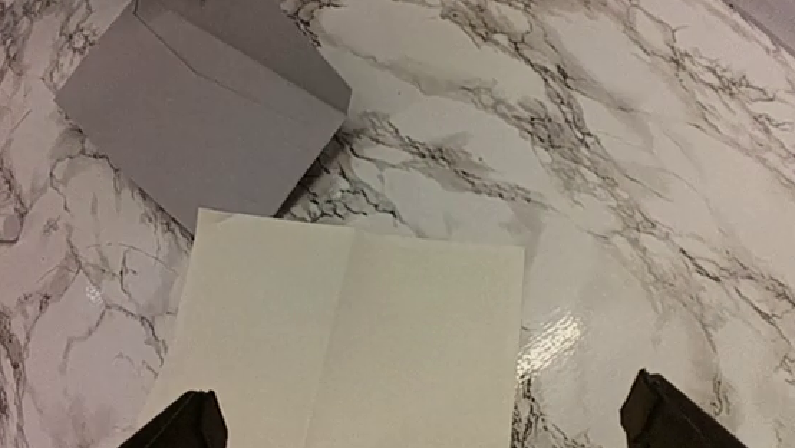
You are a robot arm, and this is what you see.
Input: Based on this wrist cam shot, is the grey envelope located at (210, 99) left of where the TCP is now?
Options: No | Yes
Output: Yes
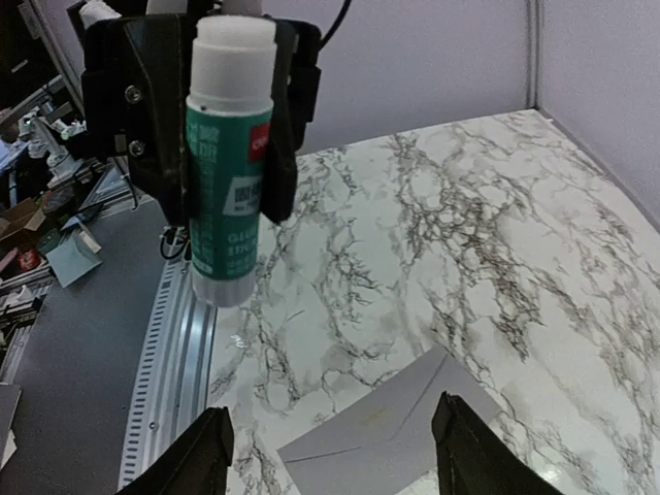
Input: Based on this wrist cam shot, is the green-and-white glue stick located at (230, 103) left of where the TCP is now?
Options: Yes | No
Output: Yes
